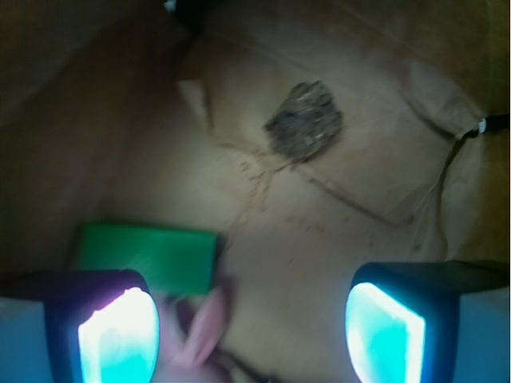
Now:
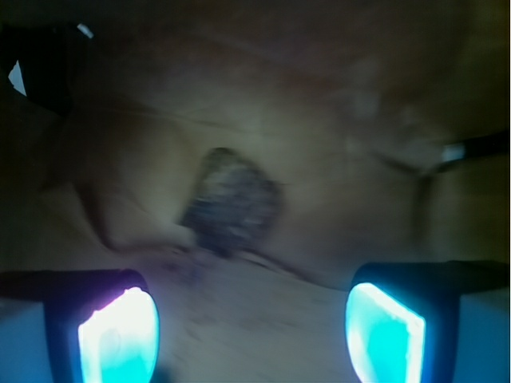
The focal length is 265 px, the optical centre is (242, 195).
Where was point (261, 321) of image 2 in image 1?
[302, 216]
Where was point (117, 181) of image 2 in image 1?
[222, 92]
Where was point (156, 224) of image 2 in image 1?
[243, 129]
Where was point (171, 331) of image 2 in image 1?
[236, 206]
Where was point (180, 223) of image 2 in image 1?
[261, 132]
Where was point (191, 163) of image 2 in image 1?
[279, 92]
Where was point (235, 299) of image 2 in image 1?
[288, 196]
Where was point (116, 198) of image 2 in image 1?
[218, 104]
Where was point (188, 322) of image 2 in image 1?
[250, 203]
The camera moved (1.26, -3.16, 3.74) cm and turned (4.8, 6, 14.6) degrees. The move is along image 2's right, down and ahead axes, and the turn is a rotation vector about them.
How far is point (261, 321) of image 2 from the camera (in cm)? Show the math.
Same point in image 1: (302, 216)
Lens distortion: small
Without the rotation = (302, 216) rotated by (-4.8, -6, -14.6) degrees = (280, 225)
Disparity in y = 225 - 321 = -96 px
Pixels from centre = 225 - 195 = 30 px
Depth = (focal length × move down - pixels from centre × move ahead) / disparity = (265 × (-3.16) - 30 × 3.74) / (-96) = (-837.4 - 112.2) / (-96) = -949.6 / (-96) = 9.9 cm
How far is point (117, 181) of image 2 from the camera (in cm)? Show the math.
Same point in image 1: (222, 92)
Lens distortion: small
Without the rotation = (222, 92) rotated by (-4.8, -6, -14.6) degrees = (173, 127)
Disparity in x = 173 - 117 = 56 px
Pixels from centre = 173 - 242 = -69 px
Depth = (focal length × move right - pixels from centre × move ahead) / disparity = (265 × 1.26 - (-69) × 3.74) / 56 = (333.9 - (-258.06)) / 56 = 591.96 / 56 = 10.6 cm
